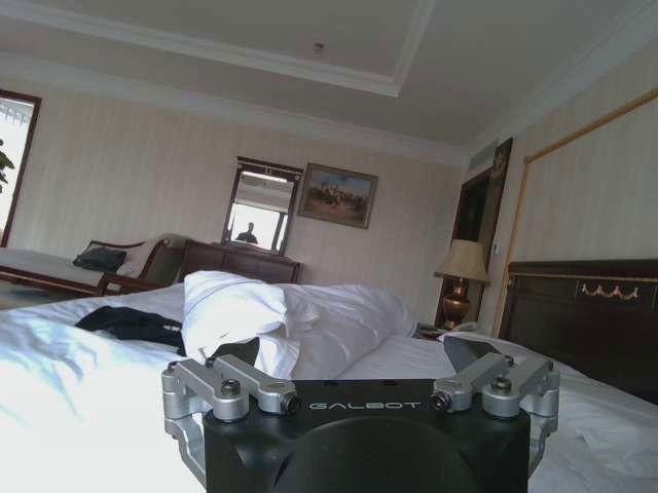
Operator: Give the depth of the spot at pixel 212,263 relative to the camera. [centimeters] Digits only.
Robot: 401.1
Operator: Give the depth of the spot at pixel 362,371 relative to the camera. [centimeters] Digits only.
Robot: 141.7
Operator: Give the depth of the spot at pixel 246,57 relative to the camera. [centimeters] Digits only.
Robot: 353.6
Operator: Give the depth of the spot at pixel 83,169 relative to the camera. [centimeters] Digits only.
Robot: 451.2
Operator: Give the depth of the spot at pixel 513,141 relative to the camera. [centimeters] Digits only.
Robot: 333.3
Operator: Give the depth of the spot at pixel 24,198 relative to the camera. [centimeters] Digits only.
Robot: 449.4
